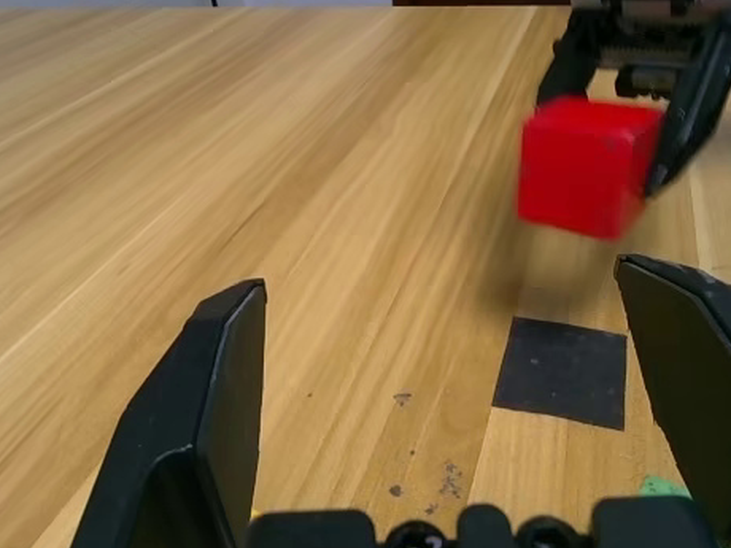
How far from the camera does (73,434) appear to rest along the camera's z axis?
0.831 feet

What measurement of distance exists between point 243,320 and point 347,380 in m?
0.165

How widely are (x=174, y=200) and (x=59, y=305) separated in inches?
4.26

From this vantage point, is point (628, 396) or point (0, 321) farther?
point (0, 321)

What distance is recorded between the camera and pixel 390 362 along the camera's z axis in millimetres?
272

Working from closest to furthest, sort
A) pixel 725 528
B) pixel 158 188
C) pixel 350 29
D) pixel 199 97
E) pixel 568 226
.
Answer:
pixel 725 528, pixel 568 226, pixel 158 188, pixel 199 97, pixel 350 29

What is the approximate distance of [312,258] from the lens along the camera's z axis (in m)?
0.339

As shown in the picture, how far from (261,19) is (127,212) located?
43.5 centimetres

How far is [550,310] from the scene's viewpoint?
0.954 ft

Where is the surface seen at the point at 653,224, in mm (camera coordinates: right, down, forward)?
(157, -27, 339)

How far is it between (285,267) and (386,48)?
0.362m

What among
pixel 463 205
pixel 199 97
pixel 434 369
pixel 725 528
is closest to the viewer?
pixel 725 528

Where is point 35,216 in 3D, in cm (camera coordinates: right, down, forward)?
(-21.2, -3.7, 40.3)

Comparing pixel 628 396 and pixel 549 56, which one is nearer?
pixel 628 396

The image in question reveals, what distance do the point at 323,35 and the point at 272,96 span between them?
0.169 meters

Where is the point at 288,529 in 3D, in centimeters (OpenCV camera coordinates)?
(-0.8, 2.5, 6.3)

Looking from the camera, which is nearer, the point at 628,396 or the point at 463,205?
the point at 628,396

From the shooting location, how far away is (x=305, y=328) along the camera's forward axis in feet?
0.966

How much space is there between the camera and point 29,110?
564 millimetres

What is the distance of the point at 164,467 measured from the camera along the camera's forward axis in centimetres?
7.6

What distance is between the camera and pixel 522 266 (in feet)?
1.047

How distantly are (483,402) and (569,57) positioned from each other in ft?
0.522

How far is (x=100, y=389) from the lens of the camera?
27.3cm
